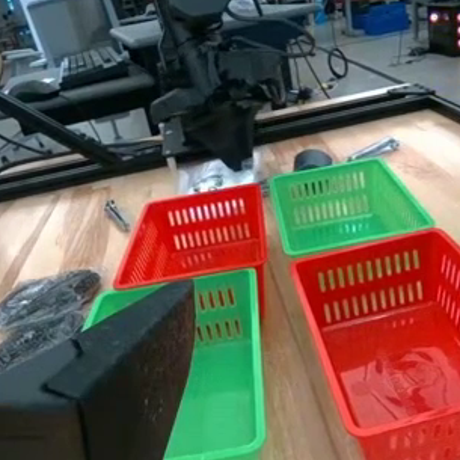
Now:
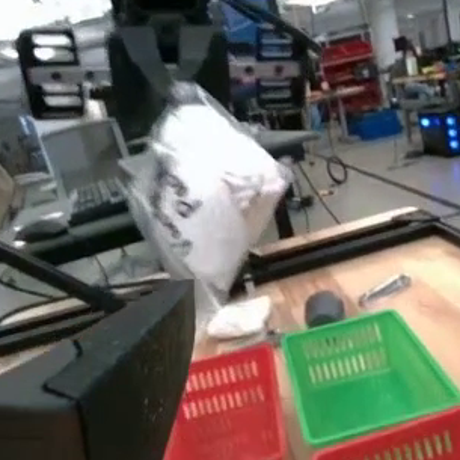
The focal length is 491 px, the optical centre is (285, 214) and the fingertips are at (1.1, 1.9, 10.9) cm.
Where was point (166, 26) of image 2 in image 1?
out of view
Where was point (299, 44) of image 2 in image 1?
out of view
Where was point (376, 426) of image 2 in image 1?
[351, 242]
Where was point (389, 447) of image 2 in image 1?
[362, 259]
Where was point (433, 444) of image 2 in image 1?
[402, 260]
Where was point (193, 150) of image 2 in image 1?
out of view
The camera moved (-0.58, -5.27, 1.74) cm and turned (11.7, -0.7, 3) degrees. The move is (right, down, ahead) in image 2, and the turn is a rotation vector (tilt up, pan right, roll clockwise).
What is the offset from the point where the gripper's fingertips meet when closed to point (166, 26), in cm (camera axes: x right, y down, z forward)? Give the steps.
In image 1: out of view, so can't triangulate
Depth ≈ 32.1 cm
Right of the camera = (x - centre x) · depth / focal length = (166 - 285) · 32.1 / 491 = -7.8 cm
Down from the camera = (y - centre y) · depth / focal length = (26 - 214) · 32.1 / 491 = -12.3 cm
Offset = (right, down, depth) - fingertips = (-7.8, -12.3, 32.1) - (1.1, 1.9, 10.9) = (-8.9, -14.2, 21.2) cm
Between the fingers? no
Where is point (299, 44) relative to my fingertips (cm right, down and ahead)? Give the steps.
In image 1: out of view, so can't triangulate
Depth ≈ 34.0 cm
Right of the camera = (x - centre x) · depth / focal length = (299 - 285) · 34.0 / 491 = 1.0 cm
Down from the camera = (y - centre y) · depth / focal length = (44 - 214) · 34.0 / 491 = -11.8 cm
Offset = (right, down, depth) - fingertips = (1.0, -11.8, 34.0) - (1.1, 1.9, 10.9) = (-0.1, -13.7, 23.1) cm
Between the fingers? no
